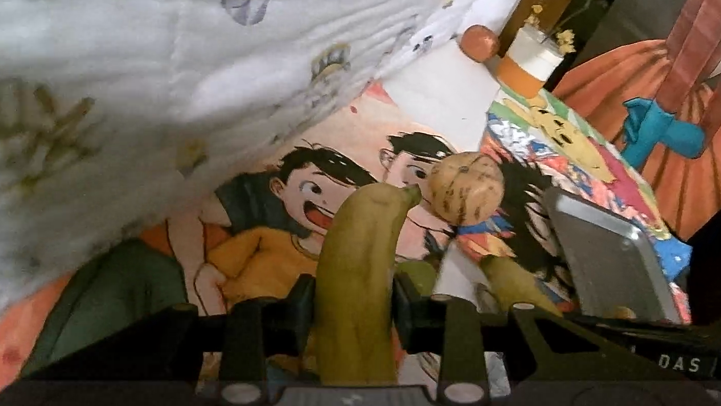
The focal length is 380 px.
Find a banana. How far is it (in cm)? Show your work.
Location: (353, 280)
Endpoints: (316, 277), (391, 288)
Apparent size = sqrt((391 - 316)**2 + (288 - 277)**2) = 76 px
True size ~ 2.8 cm
Depth = focal length * true size / apparent size = 380 * 2.8 / 76 = 14.0 cm
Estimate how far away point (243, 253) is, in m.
0.182
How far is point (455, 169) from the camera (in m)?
0.244
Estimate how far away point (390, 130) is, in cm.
32.0
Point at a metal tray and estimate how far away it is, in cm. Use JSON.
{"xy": [612, 259], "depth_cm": 32.9}
